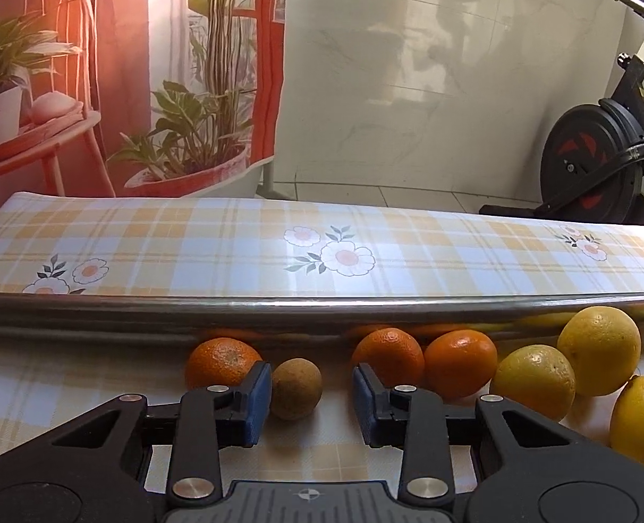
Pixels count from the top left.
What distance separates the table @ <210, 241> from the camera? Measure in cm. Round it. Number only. 28
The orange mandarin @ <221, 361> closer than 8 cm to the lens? No.
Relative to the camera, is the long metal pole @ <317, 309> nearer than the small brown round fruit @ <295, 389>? No.
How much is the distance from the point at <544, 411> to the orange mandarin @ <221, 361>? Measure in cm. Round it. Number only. 15
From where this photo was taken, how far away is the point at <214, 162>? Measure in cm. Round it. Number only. 90
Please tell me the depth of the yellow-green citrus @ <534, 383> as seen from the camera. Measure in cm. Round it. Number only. 16
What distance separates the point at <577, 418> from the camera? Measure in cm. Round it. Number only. 19
